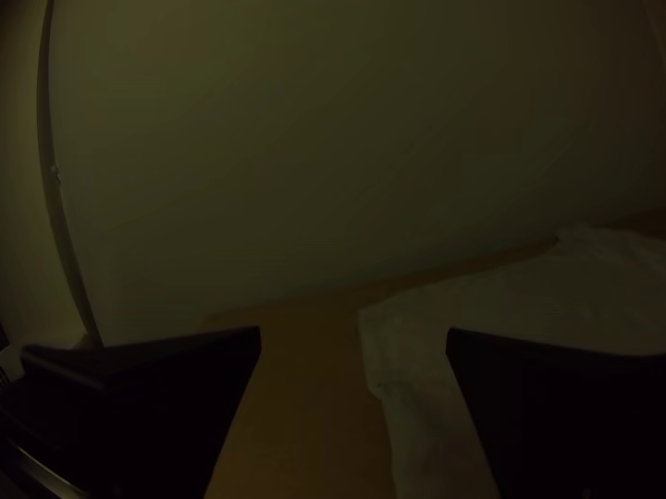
<question>depth from camera for the point at (203, 179)
[A] 54 cm
[B] 24 cm</question>
<answer>A</answer>
<question>depth from camera for the point at (465, 137)
[A] 53 cm
[B] 104 cm</question>
<answer>A</answer>
<question>depth from camera for the point at (561, 155)
[A] 86 cm
[B] 54 cm
[C] 136 cm</question>
<answer>B</answer>
<question>depth from camera for the point at (437, 260)
[A] 26 cm
[B] 39 cm
[C] 17 cm
[D] 60 cm</question>
<answer>D</answer>
<question>depth from camera for the point at (284, 338)
[A] 28 cm
[B] 42 cm
[C] 18 cm</question>
<answer>B</answer>
